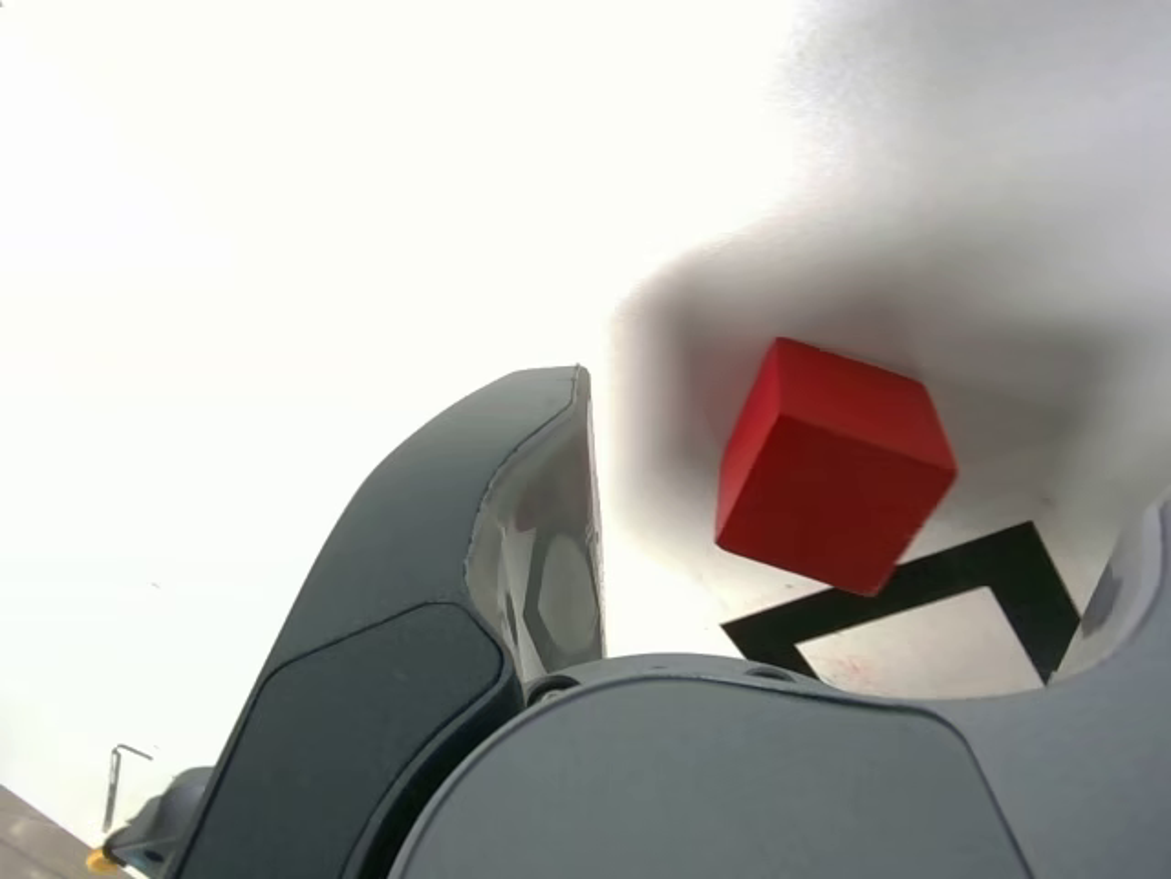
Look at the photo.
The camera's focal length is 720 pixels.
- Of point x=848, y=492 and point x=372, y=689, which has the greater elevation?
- Point x=372, y=689
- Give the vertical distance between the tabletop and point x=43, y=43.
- About 0.0 centimetres
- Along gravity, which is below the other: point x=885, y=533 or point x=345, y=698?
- Point x=885, y=533
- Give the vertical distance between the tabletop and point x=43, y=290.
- About 0.0 centimetres
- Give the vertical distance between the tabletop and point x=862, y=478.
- About 4.0 centimetres
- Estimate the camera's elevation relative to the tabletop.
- About 17.5 centimetres
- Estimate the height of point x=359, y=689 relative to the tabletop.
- About 13.6 centimetres
